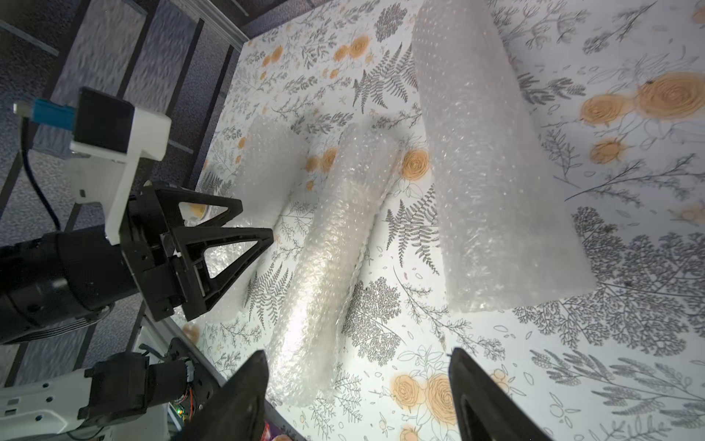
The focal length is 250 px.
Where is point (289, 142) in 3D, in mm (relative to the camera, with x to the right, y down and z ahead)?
(-105, -118, 392)

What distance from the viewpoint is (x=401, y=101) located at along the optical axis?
348 millimetres

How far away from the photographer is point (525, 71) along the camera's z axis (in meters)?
0.26

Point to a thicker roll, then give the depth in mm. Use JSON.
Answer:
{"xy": [488, 172], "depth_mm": 179}

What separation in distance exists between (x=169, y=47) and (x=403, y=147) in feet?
2.27

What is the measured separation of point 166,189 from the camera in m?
0.22

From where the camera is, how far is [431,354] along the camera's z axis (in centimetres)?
24.9

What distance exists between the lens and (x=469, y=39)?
229mm

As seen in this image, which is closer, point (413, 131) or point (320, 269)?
point (320, 269)

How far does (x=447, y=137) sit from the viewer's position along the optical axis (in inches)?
8.46

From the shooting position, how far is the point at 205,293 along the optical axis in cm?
19.6

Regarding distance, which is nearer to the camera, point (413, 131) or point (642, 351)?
point (642, 351)

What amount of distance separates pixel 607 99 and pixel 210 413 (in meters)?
0.34

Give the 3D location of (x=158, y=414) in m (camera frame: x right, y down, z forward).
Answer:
(-0.379, 0.344, 0.473)

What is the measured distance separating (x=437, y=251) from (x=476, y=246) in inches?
3.97

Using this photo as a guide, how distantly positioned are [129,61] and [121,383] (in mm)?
630

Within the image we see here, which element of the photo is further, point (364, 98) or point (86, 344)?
point (86, 344)

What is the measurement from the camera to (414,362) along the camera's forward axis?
0.26 meters

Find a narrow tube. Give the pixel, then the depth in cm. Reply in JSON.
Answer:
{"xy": [335, 237], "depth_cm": 28.4}
